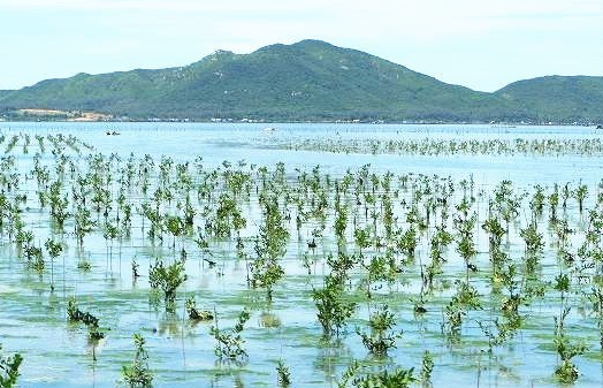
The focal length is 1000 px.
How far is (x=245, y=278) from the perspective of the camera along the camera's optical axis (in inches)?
979

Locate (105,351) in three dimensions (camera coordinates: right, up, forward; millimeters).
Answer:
(-3378, -2715, 17278)

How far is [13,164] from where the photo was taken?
66159mm

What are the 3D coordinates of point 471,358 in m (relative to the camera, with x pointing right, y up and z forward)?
(2.90, -2.81, 17.15)

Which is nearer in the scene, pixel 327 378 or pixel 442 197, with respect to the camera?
pixel 327 378

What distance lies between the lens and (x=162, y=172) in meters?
57.1

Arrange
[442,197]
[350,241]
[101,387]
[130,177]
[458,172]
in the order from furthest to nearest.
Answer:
[458,172], [130,177], [442,197], [350,241], [101,387]

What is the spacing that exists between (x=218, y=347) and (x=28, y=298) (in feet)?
21.7

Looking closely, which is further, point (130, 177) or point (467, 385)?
point (130, 177)

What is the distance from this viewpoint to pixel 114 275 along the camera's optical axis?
24954mm

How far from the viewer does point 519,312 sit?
20666mm

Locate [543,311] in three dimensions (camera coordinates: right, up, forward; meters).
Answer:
(5.07, -2.45, 21.01)

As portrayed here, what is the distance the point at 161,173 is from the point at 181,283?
35.4m

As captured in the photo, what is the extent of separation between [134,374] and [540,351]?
23.5ft

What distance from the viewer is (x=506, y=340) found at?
18.4 m

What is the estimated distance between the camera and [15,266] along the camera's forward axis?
2611 cm

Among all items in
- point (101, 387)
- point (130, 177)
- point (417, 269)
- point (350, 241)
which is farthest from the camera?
point (130, 177)

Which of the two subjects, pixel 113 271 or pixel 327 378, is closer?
pixel 327 378

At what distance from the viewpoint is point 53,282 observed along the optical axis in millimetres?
23794

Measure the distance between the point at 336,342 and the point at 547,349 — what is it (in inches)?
147

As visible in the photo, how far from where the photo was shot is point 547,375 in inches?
635

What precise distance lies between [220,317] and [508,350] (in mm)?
5757

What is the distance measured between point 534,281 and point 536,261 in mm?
2204
